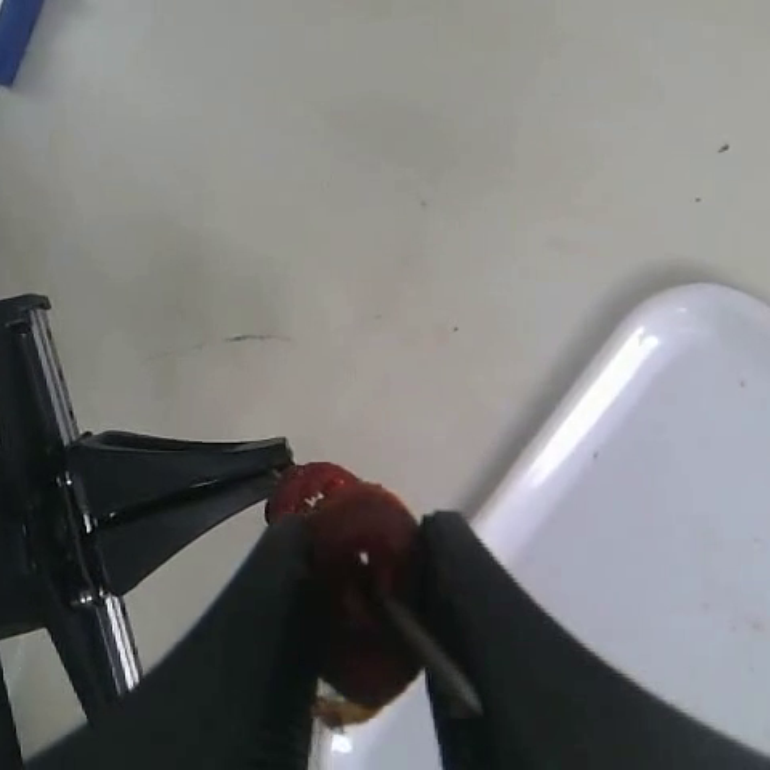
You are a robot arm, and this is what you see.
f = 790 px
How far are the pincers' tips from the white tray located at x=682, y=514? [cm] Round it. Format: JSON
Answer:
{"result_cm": 17}
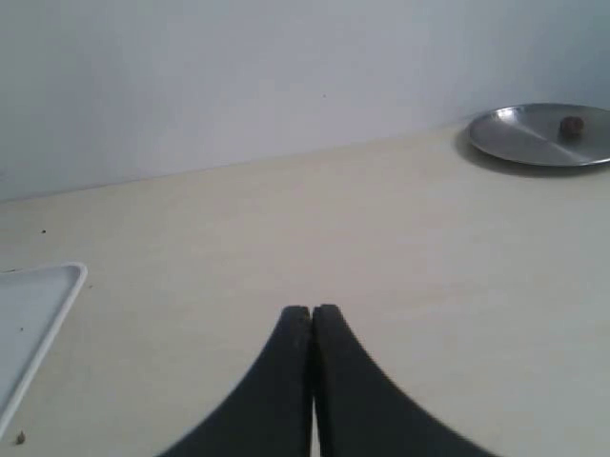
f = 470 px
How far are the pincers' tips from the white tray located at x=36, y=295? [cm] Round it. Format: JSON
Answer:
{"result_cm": 43}
